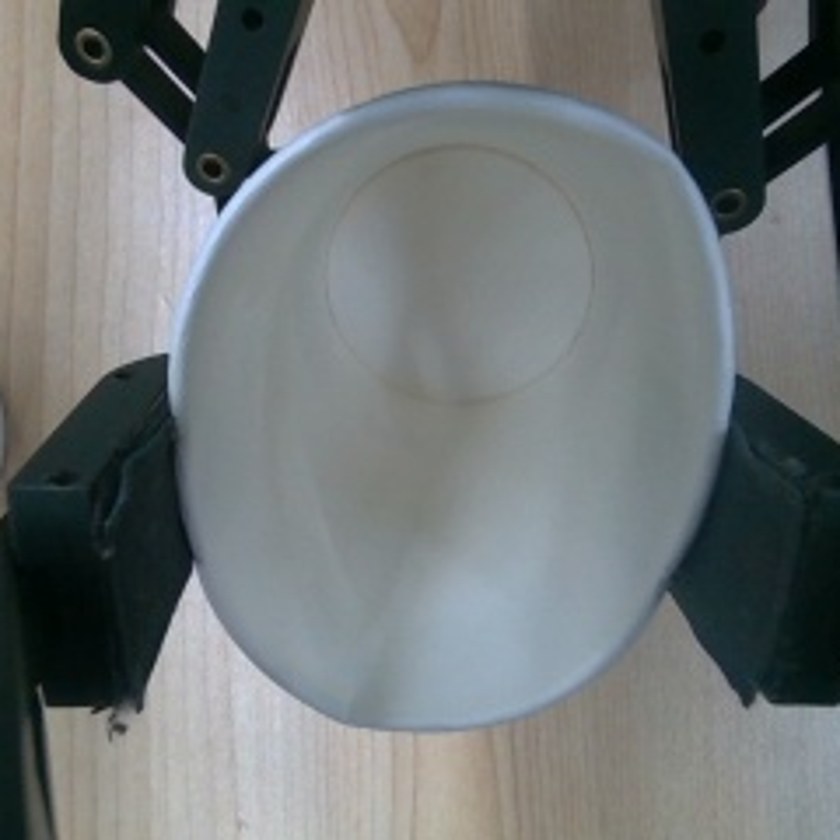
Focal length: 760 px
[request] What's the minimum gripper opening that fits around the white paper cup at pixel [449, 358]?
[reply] 64 mm
